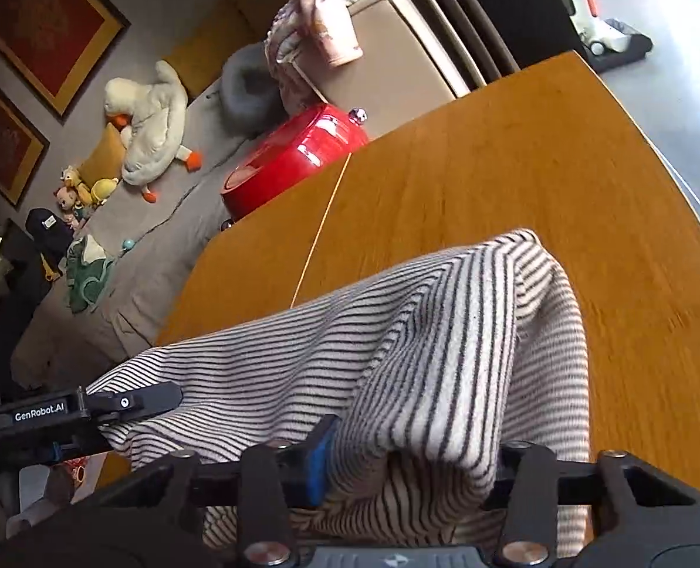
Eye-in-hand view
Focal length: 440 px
Check whether the point at (600, 344) lies at a greater depth than the point at (163, 87). Yes or no?
No.
Which of the two, the point at (97, 284) or the point at (283, 167), is further from the camera?
The point at (97, 284).
quick check: the point at (615, 414) or the point at (132, 320) closer to cam?
The point at (615, 414) is nearer.
Give me the range from the camera to the point at (608, 399). Report lengths in cm.
That's 13.7 centimeters.
distance the point at (600, 344) and the point at (283, 167)
Report lengths in cm.
Best guess: 52.6 centimeters.
How far apart, point to point, are the point at (163, 87) and the point at (615, 414)? Report lengths in cm.
Estimated: 192.5 centimeters.
